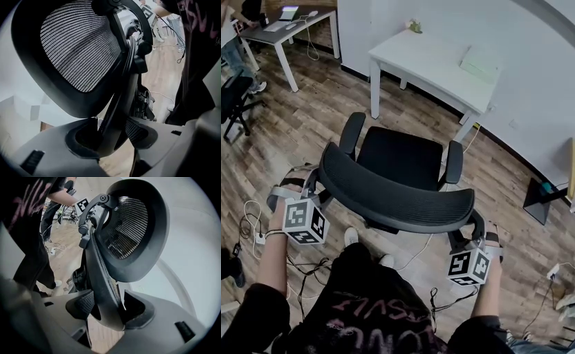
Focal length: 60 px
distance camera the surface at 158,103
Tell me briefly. It's roughly 29.7 inches from the lens.
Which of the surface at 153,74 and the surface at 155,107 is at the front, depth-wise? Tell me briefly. The surface at 155,107.
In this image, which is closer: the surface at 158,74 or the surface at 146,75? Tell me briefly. The surface at 158,74 is nearer.
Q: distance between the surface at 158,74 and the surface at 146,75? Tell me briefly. It's about 11.2 inches.
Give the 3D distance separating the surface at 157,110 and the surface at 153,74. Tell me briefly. Somewhere around 30.3 inches.
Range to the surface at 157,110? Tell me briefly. Close to 28.3 inches.
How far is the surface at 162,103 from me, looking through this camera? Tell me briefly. Roughly 28.1 inches.
